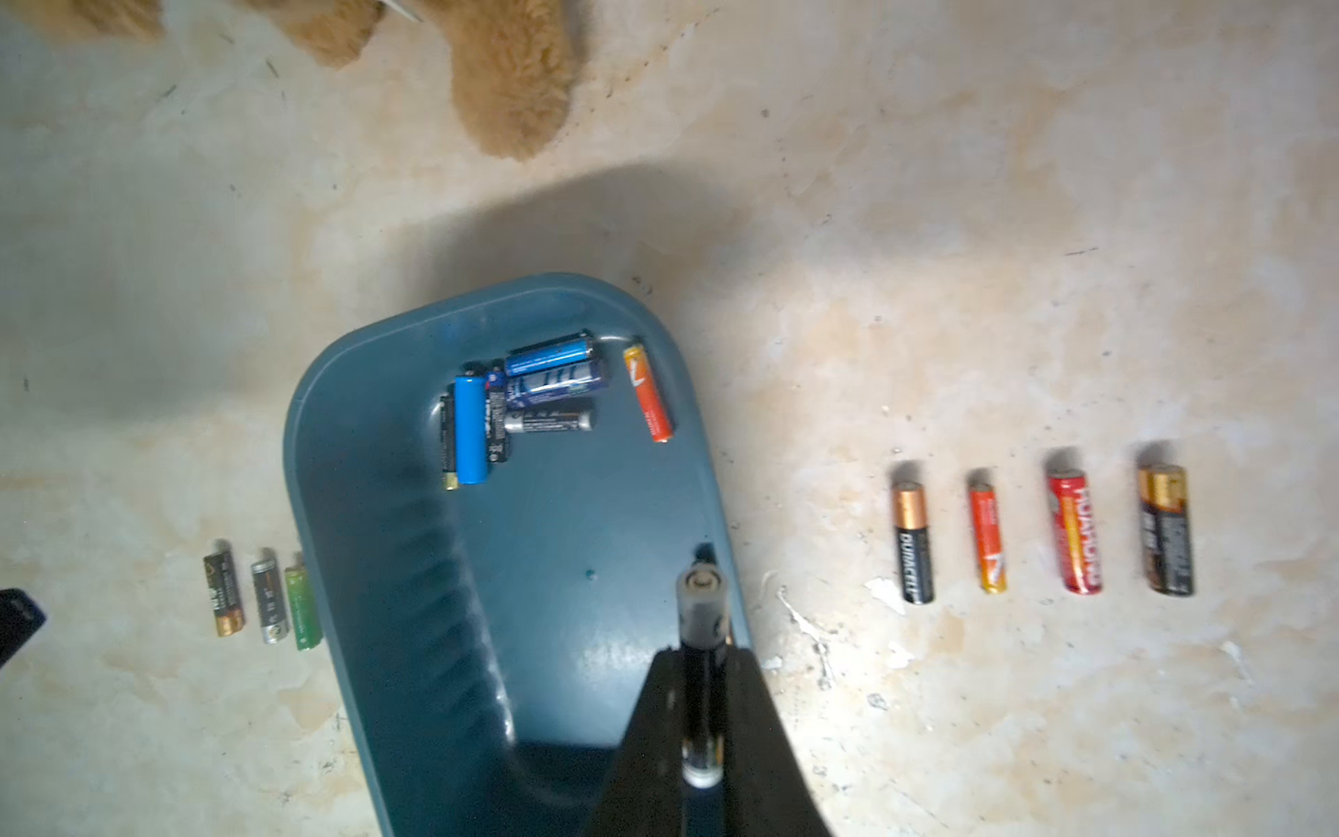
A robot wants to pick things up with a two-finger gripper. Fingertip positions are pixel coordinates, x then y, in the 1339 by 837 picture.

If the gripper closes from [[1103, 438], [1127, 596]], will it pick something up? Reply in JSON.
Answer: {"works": false, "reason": "misses"}

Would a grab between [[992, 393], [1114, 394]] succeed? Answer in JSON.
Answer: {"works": false, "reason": "misses"}

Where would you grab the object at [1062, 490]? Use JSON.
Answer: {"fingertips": [[1024, 534], [1110, 520]]}

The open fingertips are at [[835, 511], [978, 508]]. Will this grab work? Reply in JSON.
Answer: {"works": false, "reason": "blocked"}

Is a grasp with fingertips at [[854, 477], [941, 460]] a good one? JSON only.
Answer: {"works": false, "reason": "slips"}

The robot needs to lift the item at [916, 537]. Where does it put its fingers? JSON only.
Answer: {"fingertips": [[867, 541], [951, 534]]}

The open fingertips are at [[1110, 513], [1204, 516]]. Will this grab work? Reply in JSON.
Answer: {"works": true}

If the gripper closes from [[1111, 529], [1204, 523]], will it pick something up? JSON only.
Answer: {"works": true}

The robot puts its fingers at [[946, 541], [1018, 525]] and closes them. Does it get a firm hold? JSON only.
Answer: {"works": true}

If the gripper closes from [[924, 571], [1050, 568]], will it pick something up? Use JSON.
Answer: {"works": false, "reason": "blocked"}

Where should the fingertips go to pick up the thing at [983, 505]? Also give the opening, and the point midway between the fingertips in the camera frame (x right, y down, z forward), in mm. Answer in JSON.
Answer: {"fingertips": [[944, 539], [1023, 529]], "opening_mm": 32, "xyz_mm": [133, 50, 206]}

